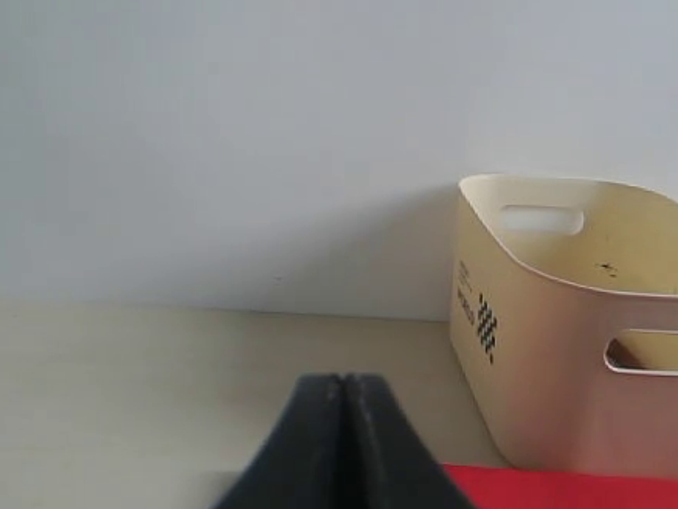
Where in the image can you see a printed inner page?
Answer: Not in the image.
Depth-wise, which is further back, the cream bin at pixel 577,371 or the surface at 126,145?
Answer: The surface at 126,145.
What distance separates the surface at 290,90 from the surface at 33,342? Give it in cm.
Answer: 28.2 centimeters.
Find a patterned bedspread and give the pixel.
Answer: No patterned bedspread in view.
